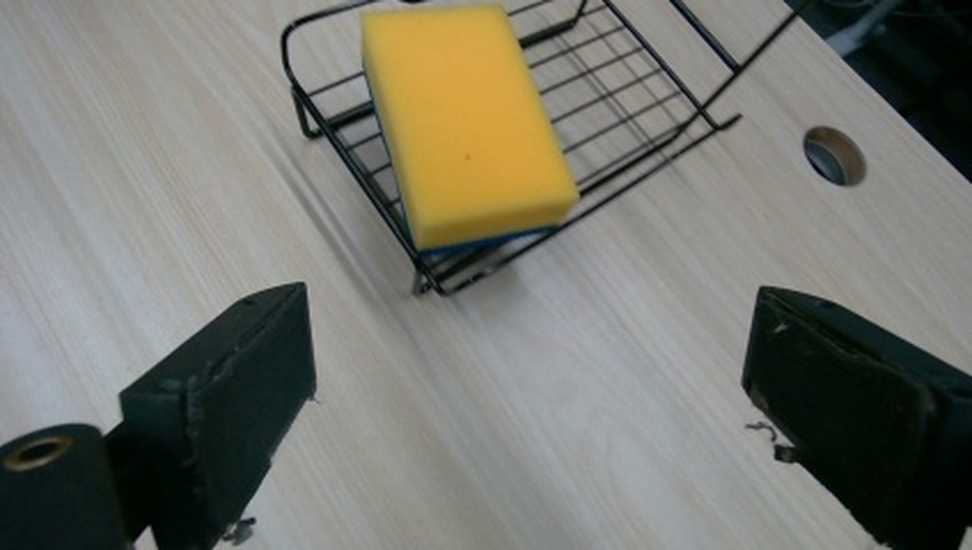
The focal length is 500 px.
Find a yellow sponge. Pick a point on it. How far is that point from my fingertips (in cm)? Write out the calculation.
Where the fingertips would meet: pixel (524, 303), depth ~ 11.2 cm
Yellow sponge: pixel (487, 189), depth ~ 19.5 cm
Ahead = object depth - fingertip depth = 19.5 - 11.2 = 8.3 cm
Right of the fingertips ~ -0.8 cm
Down from the fingertips ~ -4.0 cm
Distance = sqrt(ahead**2 + right**2 + down**2) = sqrt(8.3**2 + (-0.8)**2 + (-4.0)**2) = 9.2 cm
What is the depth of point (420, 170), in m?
0.193
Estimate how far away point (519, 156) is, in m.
0.204
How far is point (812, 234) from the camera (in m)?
0.310
